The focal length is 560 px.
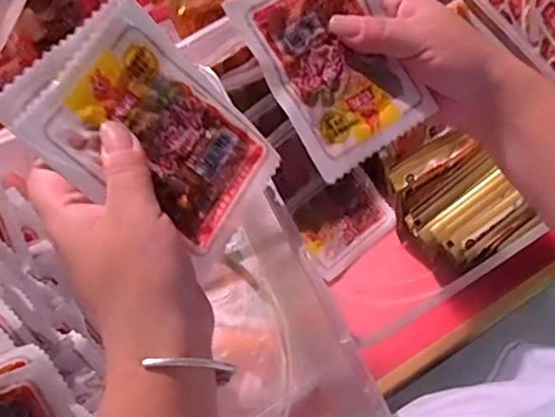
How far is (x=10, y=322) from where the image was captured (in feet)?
1.097

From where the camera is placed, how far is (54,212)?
25.6 cm

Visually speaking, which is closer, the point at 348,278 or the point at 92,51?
the point at 92,51

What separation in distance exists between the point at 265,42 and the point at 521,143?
0.165 meters

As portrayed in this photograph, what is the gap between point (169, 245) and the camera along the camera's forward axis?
244mm

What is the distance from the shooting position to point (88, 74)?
27.3cm

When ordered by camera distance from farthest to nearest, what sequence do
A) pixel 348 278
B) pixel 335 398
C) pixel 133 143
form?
pixel 348 278, pixel 335 398, pixel 133 143

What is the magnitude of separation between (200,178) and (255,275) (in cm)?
18.9

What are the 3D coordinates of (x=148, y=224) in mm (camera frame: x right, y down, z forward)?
(-55, 7, 243)

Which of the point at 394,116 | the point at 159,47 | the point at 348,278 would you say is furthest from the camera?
the point at 348,278

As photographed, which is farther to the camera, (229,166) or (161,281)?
(229,166)

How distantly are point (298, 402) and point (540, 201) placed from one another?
8.64 inches

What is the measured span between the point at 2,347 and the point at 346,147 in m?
0.226

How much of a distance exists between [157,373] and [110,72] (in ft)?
0.474

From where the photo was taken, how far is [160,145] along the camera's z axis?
0.288m

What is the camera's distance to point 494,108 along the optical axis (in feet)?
1.107

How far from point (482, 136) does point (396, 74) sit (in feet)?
0.223

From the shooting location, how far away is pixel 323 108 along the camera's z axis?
0.327 meters

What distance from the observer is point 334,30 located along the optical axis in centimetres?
33.1

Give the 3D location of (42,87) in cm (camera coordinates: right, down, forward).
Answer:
(-10.7, -5.4, 26.6)

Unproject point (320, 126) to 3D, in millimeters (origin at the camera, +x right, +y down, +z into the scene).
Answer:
(25, -46, 325)

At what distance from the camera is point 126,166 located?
25.6cm

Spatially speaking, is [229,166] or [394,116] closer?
[229,166]
